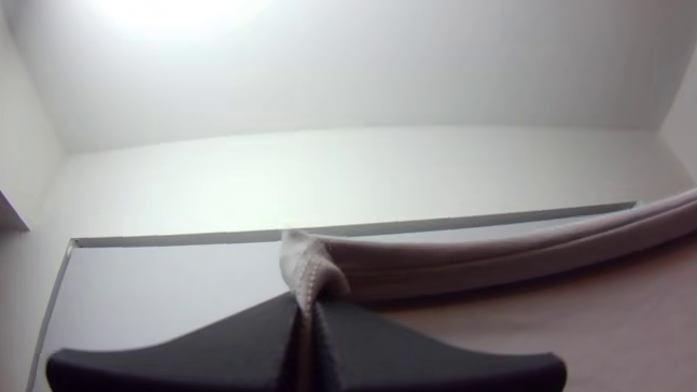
The point at (482, 42): less than 200 cm from camera? Return a boolean.
=> True
The point at (83, 179): less than 200 cm from camera? Return a boolean.
=> True
The point at (291, 53): less than 50 cm from camera? Return a boolean.
=> False
The point at (199, 28): less than 40 cm from camera? Return a boolean.
=> False
The point at (541, 126): less than 220 cm from camera? Return a boolean.
=> True
The point at (240, 66): less than 240 cm from camera? Return a boolean.
=> True
What's the spatial distance between the point at (541, 126) and the point at (83, 179)?
=> 168.7 cm
Would the point at (88, 389) be more than 7 cm from the camera in this shot? Return a boolean.
=> False
